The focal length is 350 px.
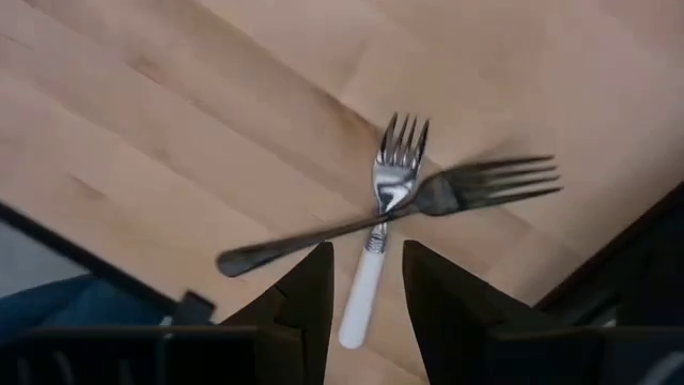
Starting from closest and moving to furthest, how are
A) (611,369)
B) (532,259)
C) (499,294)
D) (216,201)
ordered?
(611,369)
(499,294)
(532,259)
(216,201)

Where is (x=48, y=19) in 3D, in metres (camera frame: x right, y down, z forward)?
(-0.161, -0.096, 0.190)

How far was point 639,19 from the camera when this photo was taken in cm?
14.2

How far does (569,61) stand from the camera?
0.152 metres

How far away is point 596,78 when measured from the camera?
0.501 ft

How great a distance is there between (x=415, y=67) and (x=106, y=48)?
169mm

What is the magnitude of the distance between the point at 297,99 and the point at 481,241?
128 mm

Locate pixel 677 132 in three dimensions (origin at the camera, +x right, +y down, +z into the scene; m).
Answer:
(0.153, -0.028, 0.155)

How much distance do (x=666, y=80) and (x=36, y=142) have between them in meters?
0.350

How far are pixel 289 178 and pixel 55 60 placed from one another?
0.500 feet

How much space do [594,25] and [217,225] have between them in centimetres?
22.4

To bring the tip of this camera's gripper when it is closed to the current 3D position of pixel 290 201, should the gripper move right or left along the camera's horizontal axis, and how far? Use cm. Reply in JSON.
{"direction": "left", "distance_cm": 4.0}

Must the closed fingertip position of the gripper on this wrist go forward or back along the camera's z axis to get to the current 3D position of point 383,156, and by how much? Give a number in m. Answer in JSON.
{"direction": "forward", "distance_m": 0.076}

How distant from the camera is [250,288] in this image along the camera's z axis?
243 millimetres

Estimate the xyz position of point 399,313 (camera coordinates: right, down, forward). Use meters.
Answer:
(0.039, 0.079, 0.227)

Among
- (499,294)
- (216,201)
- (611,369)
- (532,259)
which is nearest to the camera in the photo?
(611,369)

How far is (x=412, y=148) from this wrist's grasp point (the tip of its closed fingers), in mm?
88

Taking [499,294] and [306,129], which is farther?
[306,129]

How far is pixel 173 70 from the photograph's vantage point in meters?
0.188

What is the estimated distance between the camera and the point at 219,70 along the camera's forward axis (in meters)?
0.184

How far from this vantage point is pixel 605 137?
16.1 cm

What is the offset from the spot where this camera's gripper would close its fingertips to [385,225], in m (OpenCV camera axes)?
(0.016, 0.000, 0.092)

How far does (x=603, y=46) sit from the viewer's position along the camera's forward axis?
0.148 metres

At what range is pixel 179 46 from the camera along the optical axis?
182mm

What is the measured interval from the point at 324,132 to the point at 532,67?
10.4cm

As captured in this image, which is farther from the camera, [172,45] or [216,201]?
[216,201]

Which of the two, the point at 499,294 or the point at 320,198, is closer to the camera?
the point at 499,294
